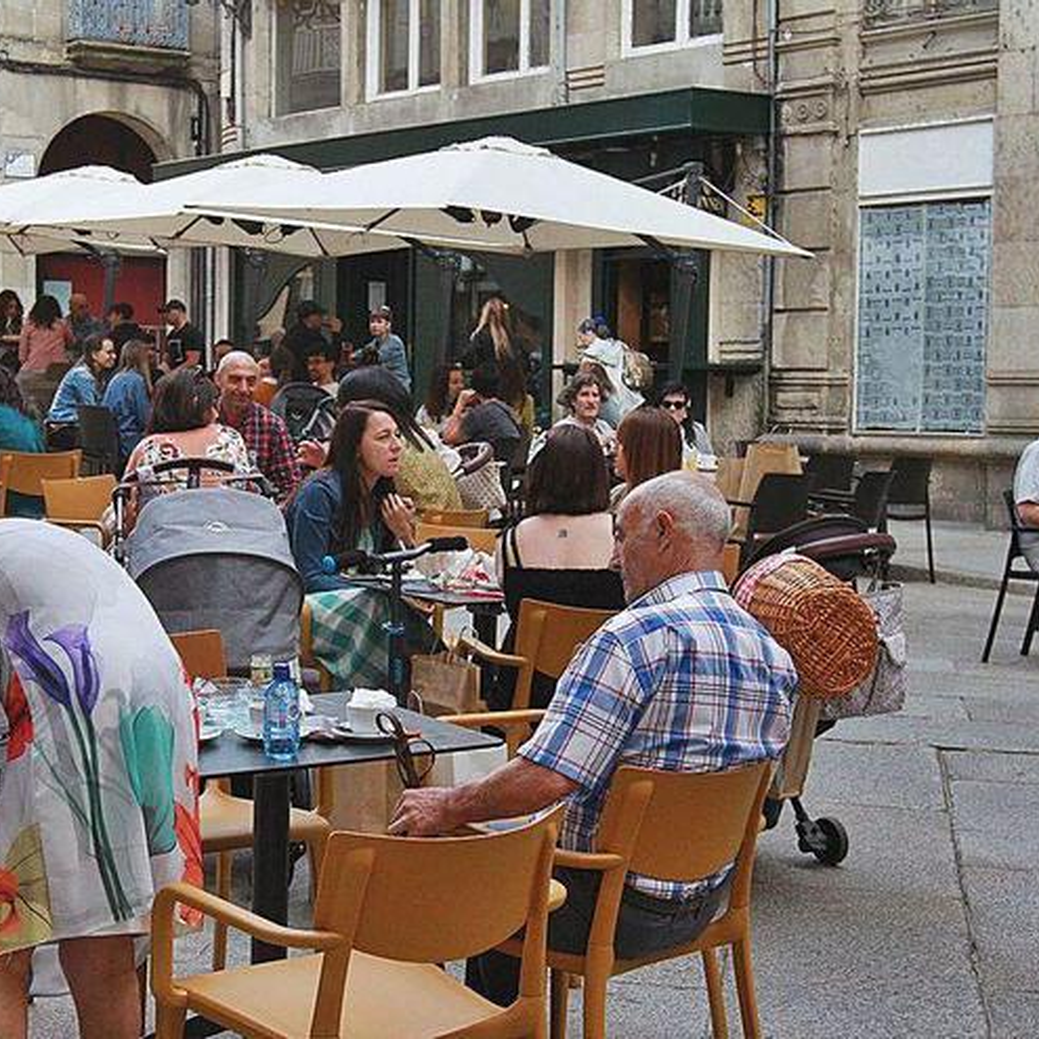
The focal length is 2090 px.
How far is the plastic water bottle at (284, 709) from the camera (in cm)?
502.0
